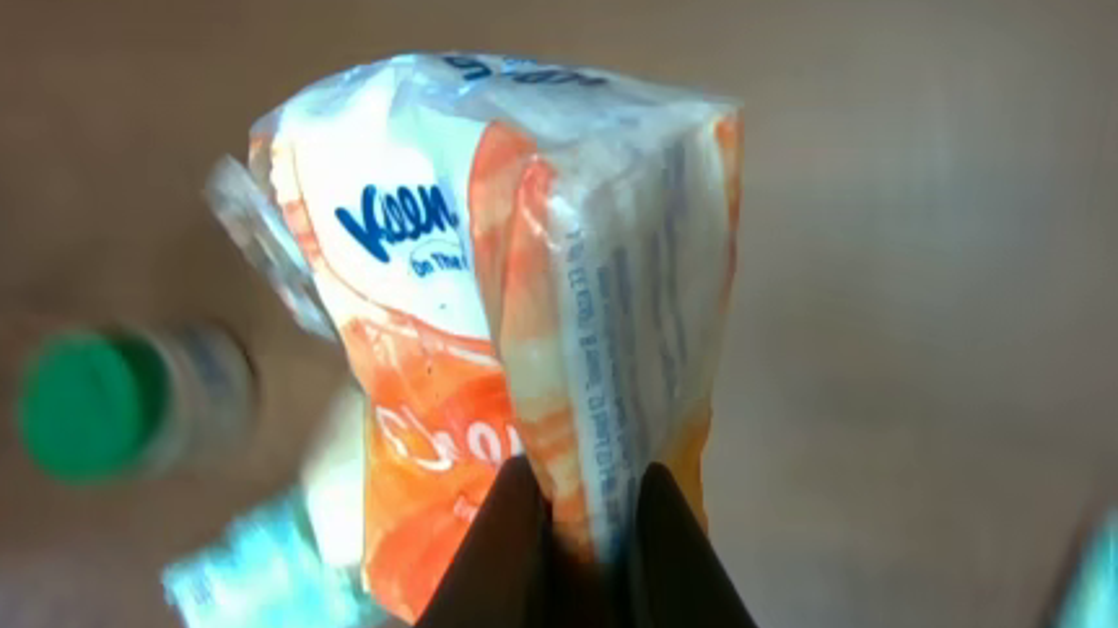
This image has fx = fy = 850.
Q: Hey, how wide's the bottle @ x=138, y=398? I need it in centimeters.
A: Around 6.4 centimeters, I'd say.
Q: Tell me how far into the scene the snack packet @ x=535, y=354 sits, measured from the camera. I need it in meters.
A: Roughly 0.072 meters from the viewpoint.
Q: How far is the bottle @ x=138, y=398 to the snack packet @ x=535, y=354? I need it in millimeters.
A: Straight line: 372 millimeters.
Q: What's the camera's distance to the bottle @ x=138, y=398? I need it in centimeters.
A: Estimated at 37.3 centimeters.
